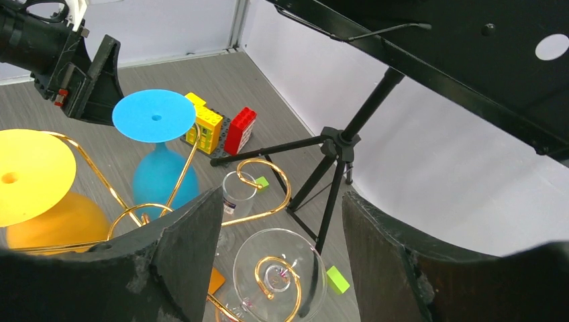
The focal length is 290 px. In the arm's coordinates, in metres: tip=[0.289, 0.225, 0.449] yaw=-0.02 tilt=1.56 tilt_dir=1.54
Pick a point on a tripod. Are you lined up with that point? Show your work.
Tripod: at (338, 140)
Where the gripper would land if it went straight down: (240, 258)
Gap right in the image ≈ 0.143 m
Gap up in the image ≈ 0.220 m
Image right, in the arm's axes = (cos(yaw), sin(yaw)) = (cos(-0.02), sin(-0.02)) = (1.000, -0.020)
Image up, in the arm's axes = (-sin(yaw), cos(yaw)) = (0.020, 1.000)
Move = gap right × image right + gap up × image up = 0.143 × (1.000, -0.020) + 0.220 × (0.020, 1.000) = (0.147, 0.217) m
Target = tip + move = (0.289, 0.225) + (0.147, 0.217) = (0.436, 0.442) m
Length of the move = √(0.147² + 0.217²) = 0.262 m
Lined up (within 0.02 m)? 0.262 ≥ 0.02, so no
